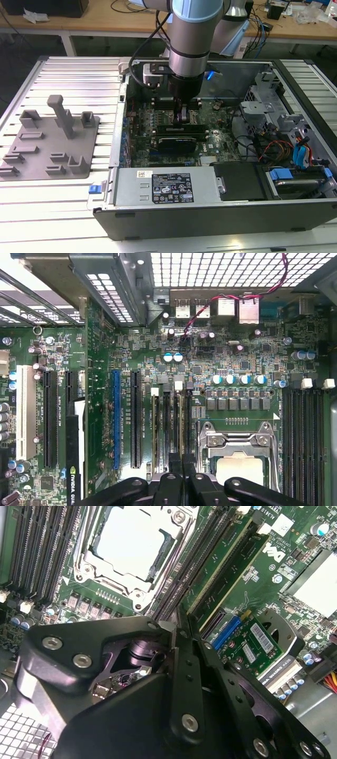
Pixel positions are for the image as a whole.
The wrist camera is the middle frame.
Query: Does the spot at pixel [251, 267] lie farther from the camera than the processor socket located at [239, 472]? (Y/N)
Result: N.
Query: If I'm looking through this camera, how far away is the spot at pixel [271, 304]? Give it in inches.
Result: ~7.4 in.
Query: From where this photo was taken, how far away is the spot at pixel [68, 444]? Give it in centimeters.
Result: ~13.0 cm.
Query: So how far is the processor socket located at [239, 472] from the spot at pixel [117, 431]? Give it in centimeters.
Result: ~11.9 cm.
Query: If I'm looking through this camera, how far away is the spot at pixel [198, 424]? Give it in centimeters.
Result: ~19.8 cm.
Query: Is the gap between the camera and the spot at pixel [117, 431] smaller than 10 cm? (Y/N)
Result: N.
